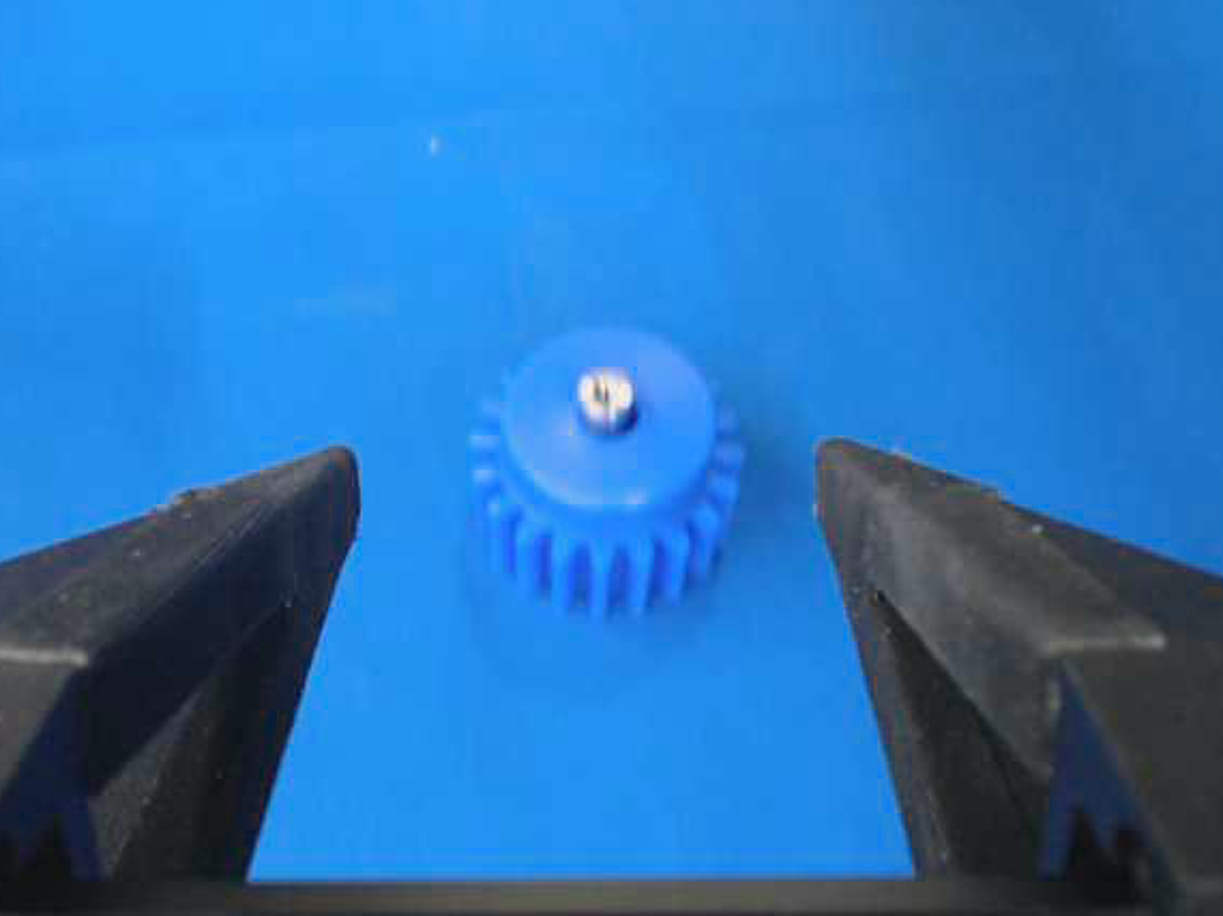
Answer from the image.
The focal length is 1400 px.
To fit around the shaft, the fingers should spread 13mm.
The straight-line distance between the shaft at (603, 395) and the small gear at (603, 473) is 18mm.
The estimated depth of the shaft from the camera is 309mm.
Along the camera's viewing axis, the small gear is 305mm out.
